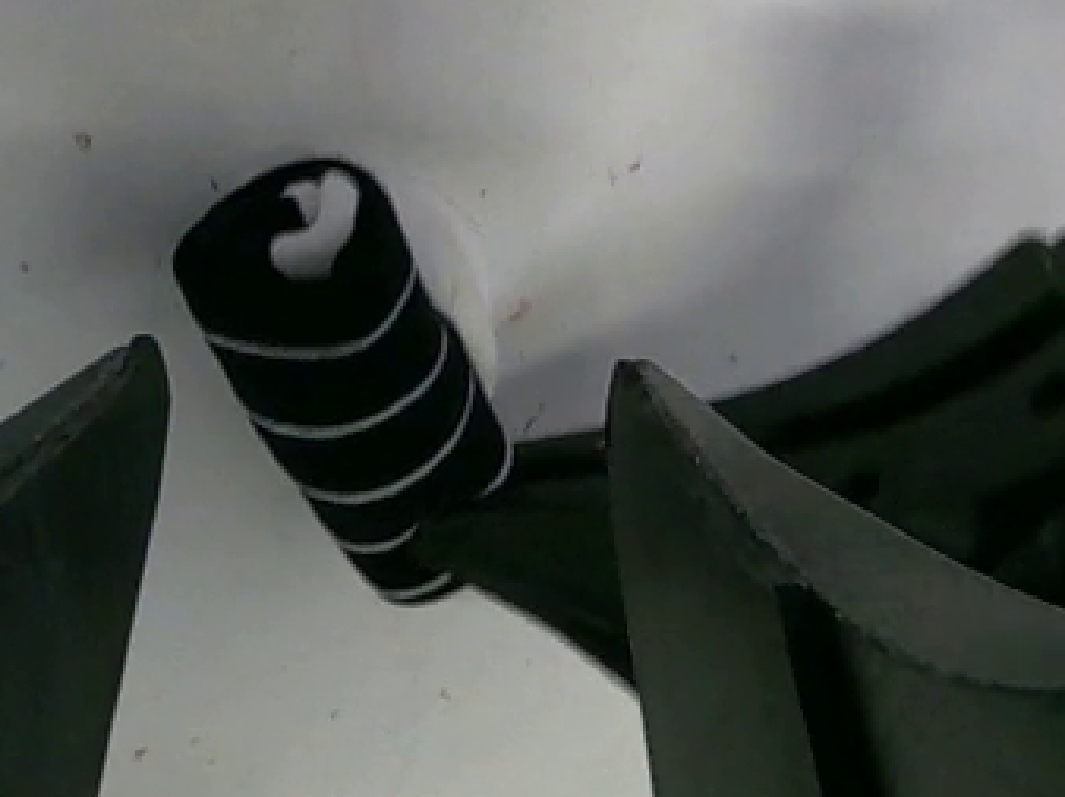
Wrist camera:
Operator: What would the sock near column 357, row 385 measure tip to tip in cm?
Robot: 8.5 cm.
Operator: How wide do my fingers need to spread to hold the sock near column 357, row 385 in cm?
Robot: 3.9 cm.
